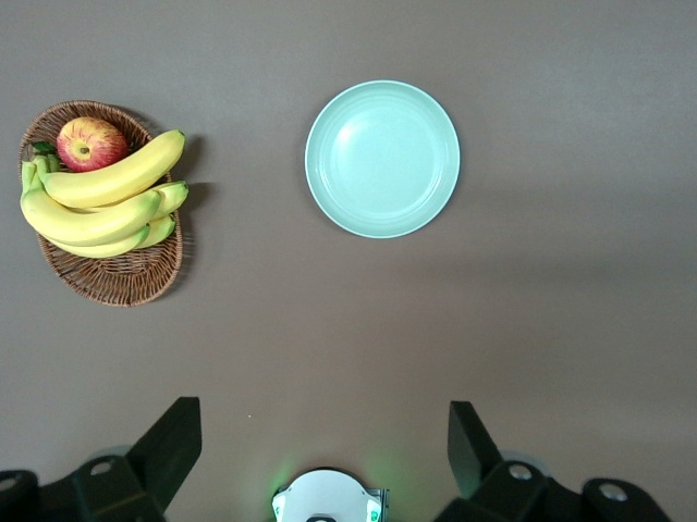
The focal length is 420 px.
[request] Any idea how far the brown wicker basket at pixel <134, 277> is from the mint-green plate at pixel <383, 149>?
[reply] 40.6 cm
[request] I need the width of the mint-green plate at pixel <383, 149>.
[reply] 19.7 cm
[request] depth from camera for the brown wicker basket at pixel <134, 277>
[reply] 61.9 cm
